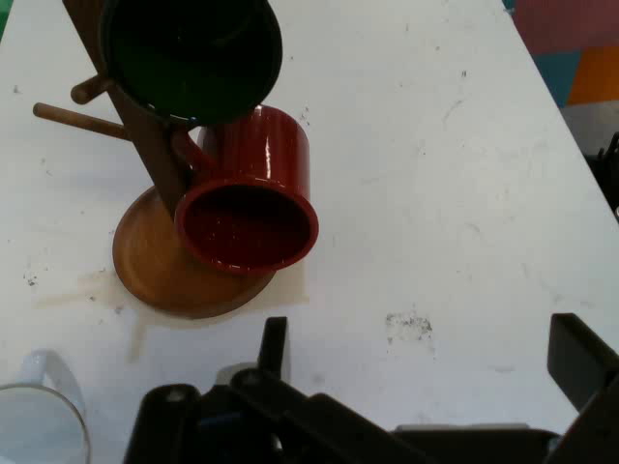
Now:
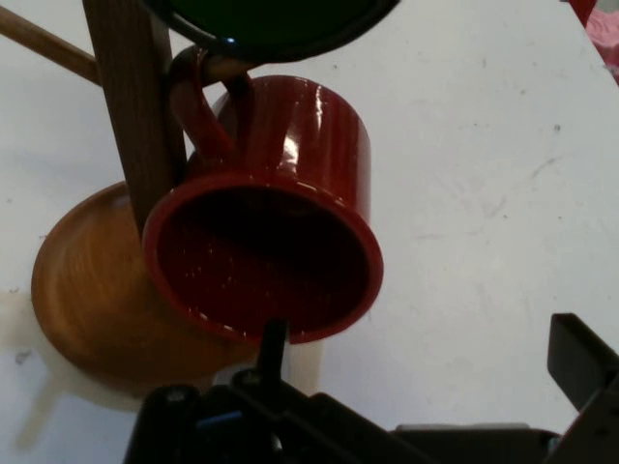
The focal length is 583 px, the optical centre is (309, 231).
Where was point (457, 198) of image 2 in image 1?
[390, 147]
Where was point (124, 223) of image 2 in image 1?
[161, 213]
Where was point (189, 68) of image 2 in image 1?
[178, 124]
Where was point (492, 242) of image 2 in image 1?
[415, 175]
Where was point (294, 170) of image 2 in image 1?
[252, 171]
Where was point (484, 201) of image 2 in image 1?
[409, 145]
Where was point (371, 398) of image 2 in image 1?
[339, 294]
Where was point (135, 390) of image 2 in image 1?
[192, 314]
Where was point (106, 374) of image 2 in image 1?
[172, 308]
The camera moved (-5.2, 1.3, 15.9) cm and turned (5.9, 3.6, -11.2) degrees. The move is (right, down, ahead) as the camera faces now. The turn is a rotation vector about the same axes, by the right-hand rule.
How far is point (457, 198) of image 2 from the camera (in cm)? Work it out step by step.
Match in image 1: (390, 147)
Lens distortion: small
With the camera's turn undone = (390, 147) rotated by (-5.9, -3.6, 11.2) degrees = (361, 221)
Disparity in x = 361 - 457 = -96 px
Pixels from centre = 361 - 309 = 52 px
Depth = (focal length * move right - pixels from centre * move ahead) / disparity = (583 * (-5.2) - 52 * 15.9) / (-96) = (-3031.6 - 826.8) / (-96) = -3858.4 / (-96) = 40.2 cm
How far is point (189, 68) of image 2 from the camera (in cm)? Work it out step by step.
Match in image 1: (178, 124)
Lens distortion: small
With the camera's turn undone = (178, 124) rotated by (-5.9, -3.6, 11.2) degrees = (159, 157)
Disparity in y = 157 - 68 = 89 px
Pixels from centre = 157 - 231 = -74 px
Depth = (focal length * move down - pixels from centre * move ahead) / disparity = (583 * 1.3 - (-74) * 15.9) / 89 = (757.9 - (-1176.6)) / 89 = 1934.5 / 89 = 21.7 cm
